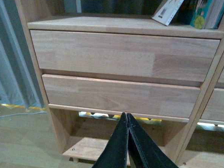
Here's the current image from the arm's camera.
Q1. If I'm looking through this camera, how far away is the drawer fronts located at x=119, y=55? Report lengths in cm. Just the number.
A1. 45.1

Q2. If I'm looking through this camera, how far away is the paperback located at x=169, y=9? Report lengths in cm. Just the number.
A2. 44.8

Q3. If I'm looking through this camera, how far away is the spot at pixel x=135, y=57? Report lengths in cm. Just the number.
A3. 44.9

